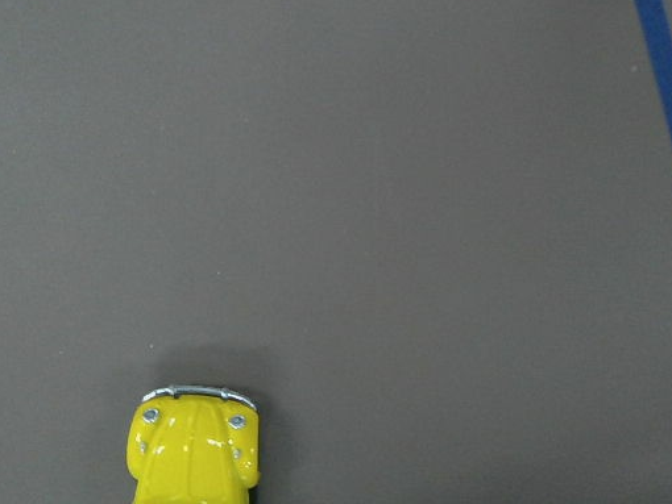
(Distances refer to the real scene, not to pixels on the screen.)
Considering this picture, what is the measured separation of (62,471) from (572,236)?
22.2 cm

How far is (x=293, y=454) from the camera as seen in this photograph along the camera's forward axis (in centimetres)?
24.6

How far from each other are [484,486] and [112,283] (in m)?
0.169

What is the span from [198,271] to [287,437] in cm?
7.5

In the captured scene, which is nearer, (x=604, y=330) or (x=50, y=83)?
(x=50, y=83)

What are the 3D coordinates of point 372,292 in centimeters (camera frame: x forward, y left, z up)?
(23.9, -1.4, -1.6)

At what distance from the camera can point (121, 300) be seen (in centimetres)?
23.5

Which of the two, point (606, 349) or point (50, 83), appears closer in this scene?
point (50, 83)

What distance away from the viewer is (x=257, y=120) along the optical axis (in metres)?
0.229

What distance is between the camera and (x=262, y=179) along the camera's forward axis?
9.14 inches

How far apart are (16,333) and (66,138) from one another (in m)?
0.078

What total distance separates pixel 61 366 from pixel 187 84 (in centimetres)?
12.0

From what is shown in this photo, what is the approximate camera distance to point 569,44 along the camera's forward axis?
0.232 metres

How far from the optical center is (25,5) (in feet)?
0.722

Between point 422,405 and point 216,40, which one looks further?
point 422,405

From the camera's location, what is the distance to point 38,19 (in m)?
0.221

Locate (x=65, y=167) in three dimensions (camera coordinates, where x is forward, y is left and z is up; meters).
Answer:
(0.228, 0.103, 0.032)

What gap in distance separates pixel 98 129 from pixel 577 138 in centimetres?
18.2

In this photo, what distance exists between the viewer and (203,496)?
215 mm

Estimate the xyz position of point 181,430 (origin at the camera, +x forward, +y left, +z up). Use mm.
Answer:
(221, 56, -65)

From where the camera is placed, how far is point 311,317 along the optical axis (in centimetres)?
23.9
